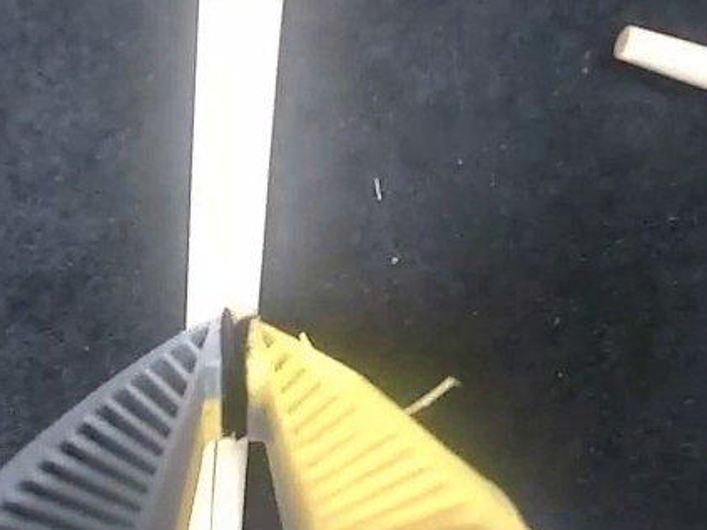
The surface at x=661, y=178 — depth?
a: 2.7 centimeters
b: 12.6 centimeters
c: 1.3 centimeters
d: 5.9 centimeters
b

Let me know whether the surface at x=493, y=218 is farther from the camera than 5 centimeters.
a: Yes
b: No
a

camera to the surface at x=659, y=413 distance pls
a: 44.5 centimeters
b: 8.0 centimeters
c: 14.2 centimeters
d: 25.1 centimeters
c

